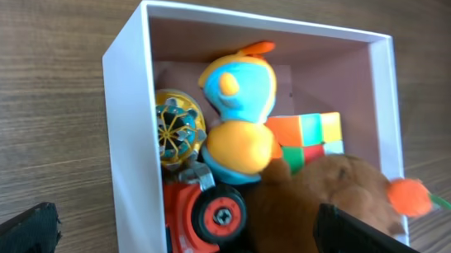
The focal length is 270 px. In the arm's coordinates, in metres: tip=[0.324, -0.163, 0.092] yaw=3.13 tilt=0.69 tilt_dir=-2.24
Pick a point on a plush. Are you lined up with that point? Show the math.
Plush: pixel (339, 181)
Going straight down, the gripper lands at: (164, 204)
Offset right in the image ~ 0.115 m
Offset up in the image ~ 0.003 m
Image right, in the arm's axes = (cos(yaw), sin(yaw)) = (cos(3.13), sin(3.13)) = (-1.000, 0.012)
Image up, in the arm's axes = (-sin(yaw), cos(yaw)) = (-0.012, -1.000)
Move = offset right * image right + offset up * image up = 0.115 * (-1.000, 0.012) + 0.003 * (-0.012, -1.000) = (-0.115, -0.002) m
Target = tip + move = (0.324, -0.163) + (-0.115, -0.002) = (0.209, -0.165) m
Length of the move = sqrt((-0.115)**2 + (-0.002)**2) = 0.115 m
Lined up (within 0.02 m)? 0.115 >= 0.02, so no
